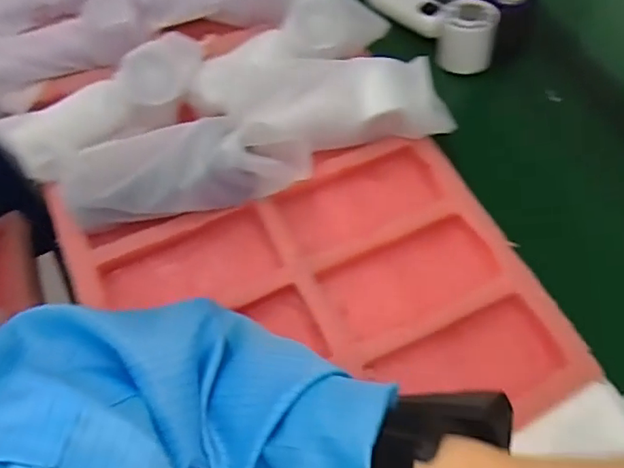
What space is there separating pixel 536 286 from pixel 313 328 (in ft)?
0.592

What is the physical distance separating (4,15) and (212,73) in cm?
21.9

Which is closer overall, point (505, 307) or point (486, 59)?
point (505, 307)

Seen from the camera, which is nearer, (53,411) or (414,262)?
(53,411)

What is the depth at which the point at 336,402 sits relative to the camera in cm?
25.9

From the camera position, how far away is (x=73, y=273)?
1.392 feet

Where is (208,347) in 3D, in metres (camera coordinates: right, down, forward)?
(-0.053, 0.059, 0.281)

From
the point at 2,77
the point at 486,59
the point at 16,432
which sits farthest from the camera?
the point at 486,59

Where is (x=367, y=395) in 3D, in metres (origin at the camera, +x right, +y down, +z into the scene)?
(0.026, 0.077, 0.259)

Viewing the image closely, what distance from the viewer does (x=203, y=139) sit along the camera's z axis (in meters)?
0.436

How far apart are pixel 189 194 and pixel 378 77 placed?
189mm

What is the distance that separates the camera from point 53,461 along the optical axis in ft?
0.567

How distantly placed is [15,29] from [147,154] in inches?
9.18

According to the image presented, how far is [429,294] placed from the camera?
43.2cm

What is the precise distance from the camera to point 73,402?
0.646 feet

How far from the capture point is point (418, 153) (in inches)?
19.11

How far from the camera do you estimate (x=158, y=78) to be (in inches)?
18.86

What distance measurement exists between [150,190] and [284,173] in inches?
4.26

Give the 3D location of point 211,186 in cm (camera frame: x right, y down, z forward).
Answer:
(-7.9, -3.8, 42.8)

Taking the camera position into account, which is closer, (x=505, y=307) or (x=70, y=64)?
(x=505, y=307)

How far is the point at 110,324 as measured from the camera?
0.272 meters

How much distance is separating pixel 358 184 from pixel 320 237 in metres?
0.061

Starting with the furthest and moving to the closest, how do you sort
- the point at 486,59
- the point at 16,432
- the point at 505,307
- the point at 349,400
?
the point at 486,59, the point at 505,307, the point at 349,400, the point at 16,432
